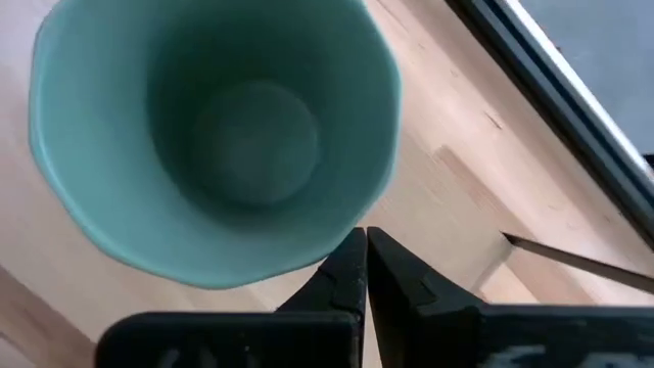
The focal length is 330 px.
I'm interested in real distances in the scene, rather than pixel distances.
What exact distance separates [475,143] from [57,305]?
0.893 feet

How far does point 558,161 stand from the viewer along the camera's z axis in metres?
0.26

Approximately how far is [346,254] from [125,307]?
0.15 metres

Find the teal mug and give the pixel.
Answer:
(216, 134)

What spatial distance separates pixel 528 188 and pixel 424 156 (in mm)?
113

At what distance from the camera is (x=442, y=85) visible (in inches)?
9.40

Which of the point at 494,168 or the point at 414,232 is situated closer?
the point at 414,232

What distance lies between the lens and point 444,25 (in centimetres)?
23.8

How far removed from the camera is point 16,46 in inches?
6.33

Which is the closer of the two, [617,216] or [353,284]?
[353,284]

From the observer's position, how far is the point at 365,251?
8.6 centimetres

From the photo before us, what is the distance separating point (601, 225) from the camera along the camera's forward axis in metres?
0.26

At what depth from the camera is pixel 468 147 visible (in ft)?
0.80

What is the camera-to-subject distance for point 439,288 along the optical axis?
66 mm

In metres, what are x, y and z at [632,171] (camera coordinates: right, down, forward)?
(0.230, -0.011, 0.253)

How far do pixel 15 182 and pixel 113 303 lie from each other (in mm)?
76

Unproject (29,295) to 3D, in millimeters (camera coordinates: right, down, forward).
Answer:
(-191, 69, 206)

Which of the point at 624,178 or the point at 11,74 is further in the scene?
the point at 624,178
